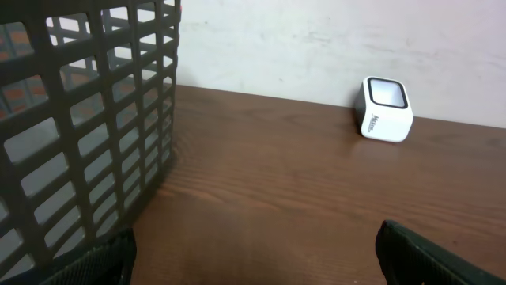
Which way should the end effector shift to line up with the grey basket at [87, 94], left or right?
left

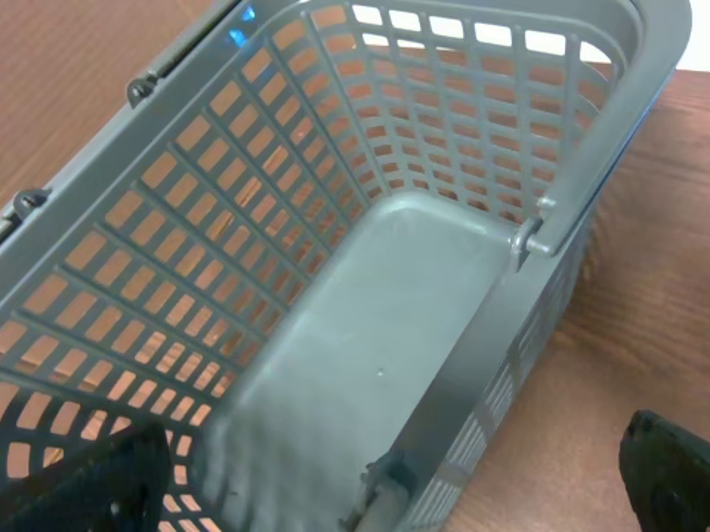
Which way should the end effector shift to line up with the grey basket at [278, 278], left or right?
left

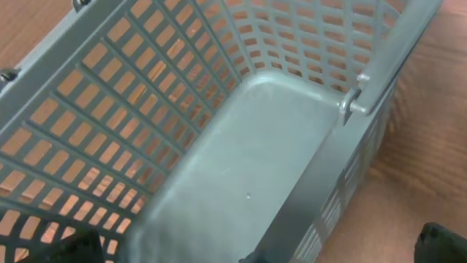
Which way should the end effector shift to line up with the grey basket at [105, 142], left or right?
left

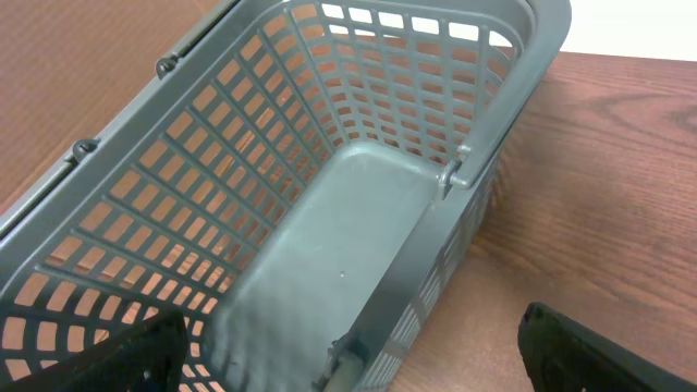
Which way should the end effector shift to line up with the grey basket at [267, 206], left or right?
left

